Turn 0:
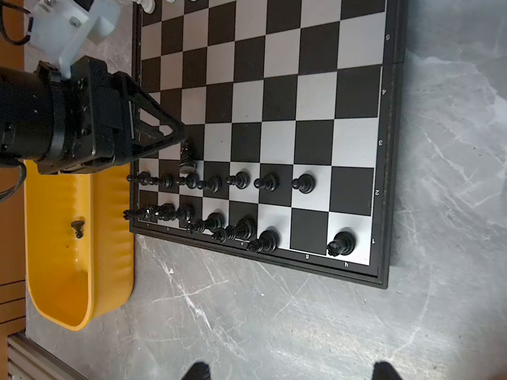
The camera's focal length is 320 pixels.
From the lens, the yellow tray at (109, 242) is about 16.1 in away.
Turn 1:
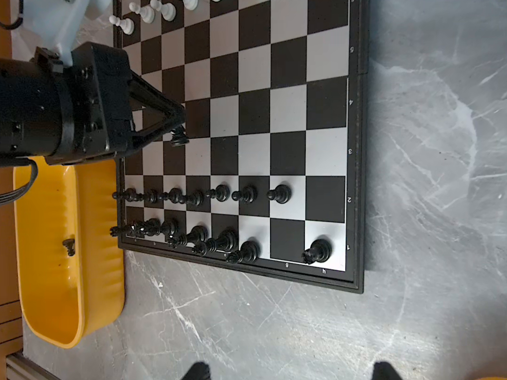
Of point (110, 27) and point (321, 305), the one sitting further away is point (110, 27).
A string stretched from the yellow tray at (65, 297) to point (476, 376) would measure 21.6 in.
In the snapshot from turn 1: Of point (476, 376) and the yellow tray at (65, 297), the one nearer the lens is point (476, 376).
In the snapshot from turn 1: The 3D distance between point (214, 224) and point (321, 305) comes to 5.1 in.
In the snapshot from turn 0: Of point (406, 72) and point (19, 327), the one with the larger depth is point (19, 327).
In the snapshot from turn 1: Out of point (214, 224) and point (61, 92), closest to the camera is point (61, 92).
